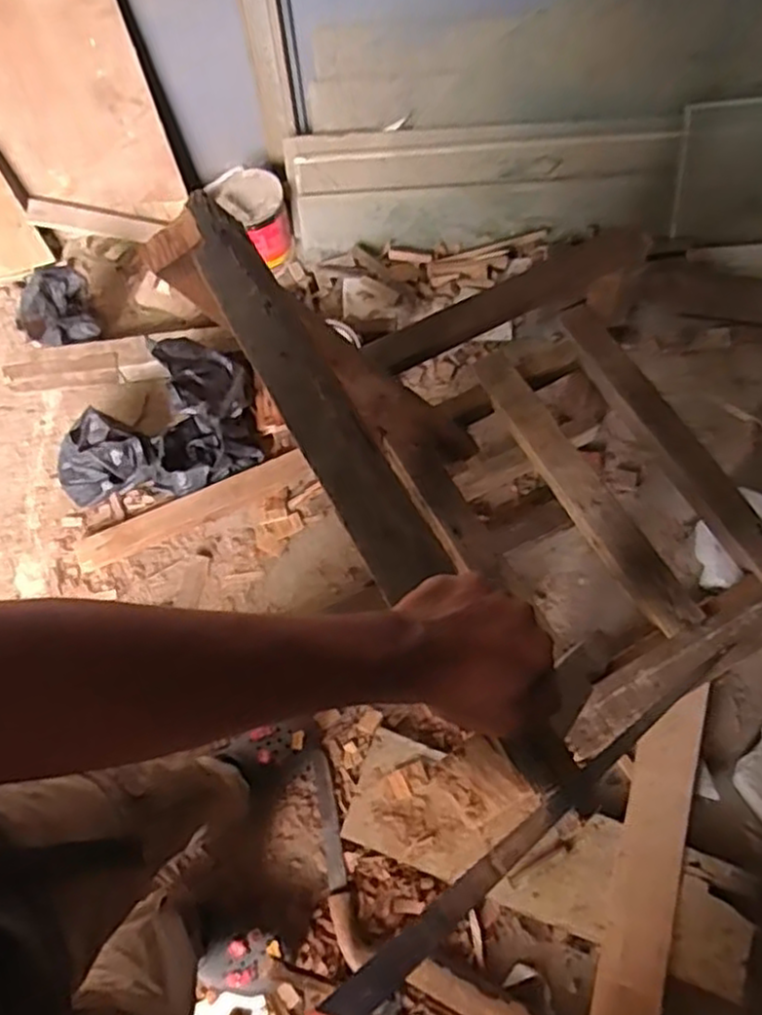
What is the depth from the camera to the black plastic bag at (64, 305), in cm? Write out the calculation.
Edges: (16, 322), (99, 322)
Real span across the line of sight ~ 17.6 cm
Span in pixels = 99 - 16 = 83 px
Focal length ~ 710 px
Depth = focal length * real span / span in pixels = 710 * 17.6 / 83 = 150.6 cm
